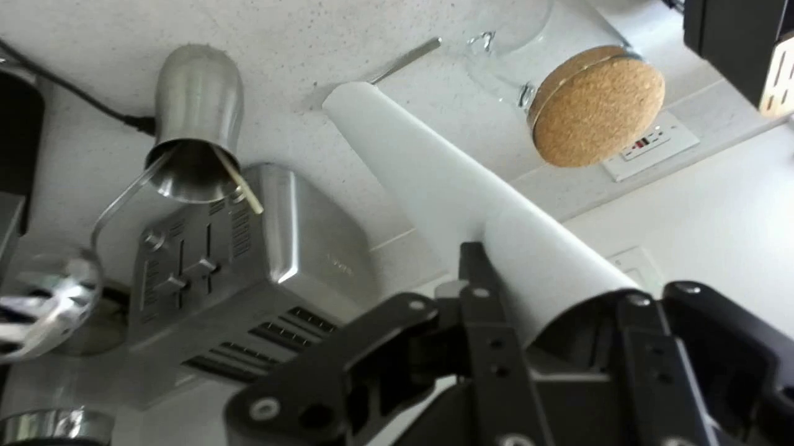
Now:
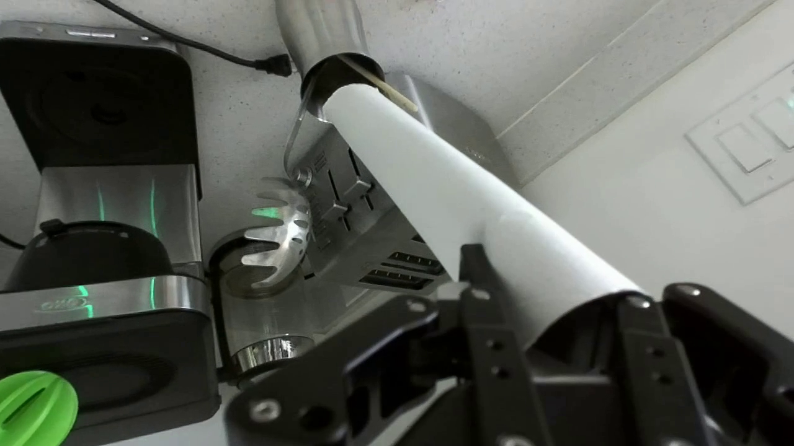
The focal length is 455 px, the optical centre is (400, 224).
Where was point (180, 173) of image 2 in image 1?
[2, 202]
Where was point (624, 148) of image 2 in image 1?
hidden
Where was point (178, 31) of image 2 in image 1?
[46, 65]
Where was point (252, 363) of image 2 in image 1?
[21, 434]
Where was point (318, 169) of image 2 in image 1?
[173, 235]
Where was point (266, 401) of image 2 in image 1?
on the gripper
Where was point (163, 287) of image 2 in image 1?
out of view
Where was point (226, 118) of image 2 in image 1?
[82, 159]
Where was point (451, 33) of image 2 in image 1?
[340, 146]
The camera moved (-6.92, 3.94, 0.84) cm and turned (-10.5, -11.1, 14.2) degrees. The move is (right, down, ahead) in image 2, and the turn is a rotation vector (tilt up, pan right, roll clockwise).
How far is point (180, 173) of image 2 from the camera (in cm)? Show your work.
Same point in image 1: (2, 202)
Lens distortion: small
With the camera's turn undone = (2, 202) rotated by (10.5, 11.1, -14.2) degrees = (130, 203)
Shift in x = 130 - 180 = -50 px
Pixels from centre = 130 - 400 = -270 px
Depth = (focal length × move right - pixels from centre × move ahead) / shift = (455 × (-6.92) - (-270) × 0.84) / (-50) = (-3148.6 - (-226.8)) / (-50) = -2921.8 / (-50) = 58.4 cm
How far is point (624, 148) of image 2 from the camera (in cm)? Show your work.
Same point in image 1: hidden, so can't triangulate
Depth ≈ 66.7 cm
